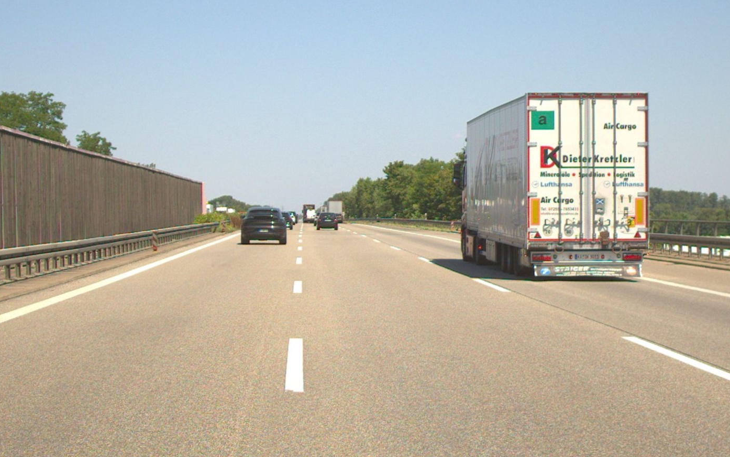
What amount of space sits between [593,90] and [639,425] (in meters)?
24.8

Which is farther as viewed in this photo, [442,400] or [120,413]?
[442,400]

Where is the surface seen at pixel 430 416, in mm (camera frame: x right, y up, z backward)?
(471, -1345, -12897)

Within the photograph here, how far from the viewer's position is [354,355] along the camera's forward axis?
1817cm

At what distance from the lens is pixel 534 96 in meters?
39.4

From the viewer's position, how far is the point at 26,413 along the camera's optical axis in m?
13.1

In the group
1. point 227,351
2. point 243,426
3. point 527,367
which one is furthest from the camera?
point 227,351

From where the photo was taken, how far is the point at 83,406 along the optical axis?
1357 cm

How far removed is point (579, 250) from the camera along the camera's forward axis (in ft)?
121

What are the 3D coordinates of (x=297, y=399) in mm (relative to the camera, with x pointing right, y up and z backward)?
(-527, -1326, -14028)

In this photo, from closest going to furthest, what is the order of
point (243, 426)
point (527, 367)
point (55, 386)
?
point (243, 426)
point (55, 386)
point (527, 367)

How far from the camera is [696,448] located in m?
11.2

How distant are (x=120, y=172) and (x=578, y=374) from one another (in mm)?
47612

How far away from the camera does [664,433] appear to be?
11.9 metres

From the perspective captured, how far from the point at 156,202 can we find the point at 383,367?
60000 millimetres

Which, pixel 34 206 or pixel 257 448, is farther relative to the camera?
pixel 34 206

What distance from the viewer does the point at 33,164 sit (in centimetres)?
4374

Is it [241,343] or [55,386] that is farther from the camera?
[241,343]

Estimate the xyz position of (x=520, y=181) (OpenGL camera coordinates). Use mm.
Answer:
(3639, 1110, -42094)

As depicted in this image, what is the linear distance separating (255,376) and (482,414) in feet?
10.2

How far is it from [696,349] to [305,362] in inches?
172

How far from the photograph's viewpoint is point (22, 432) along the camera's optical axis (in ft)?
39.3

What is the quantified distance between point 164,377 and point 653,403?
4473 millimetres
